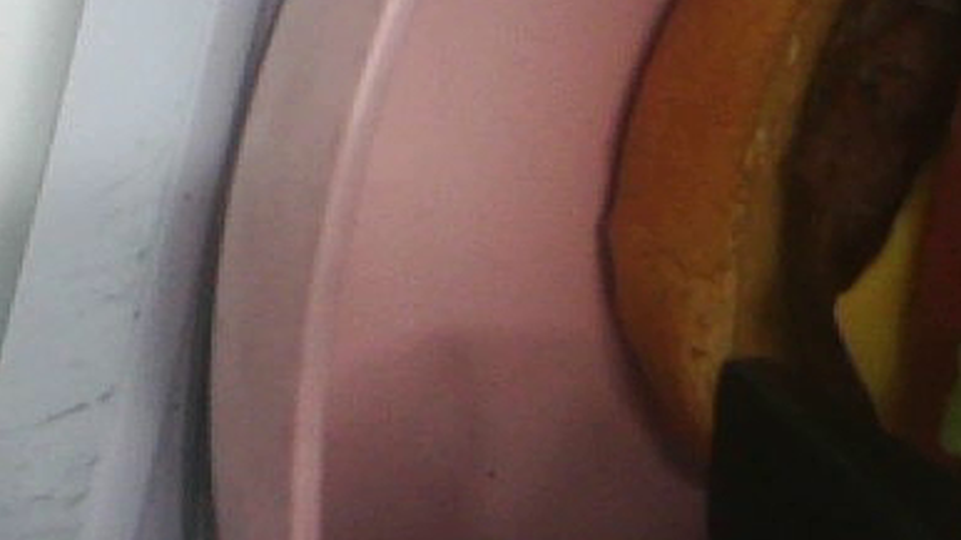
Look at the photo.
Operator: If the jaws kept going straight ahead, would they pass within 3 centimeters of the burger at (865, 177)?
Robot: no
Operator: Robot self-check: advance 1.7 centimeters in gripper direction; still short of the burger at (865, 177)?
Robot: yes
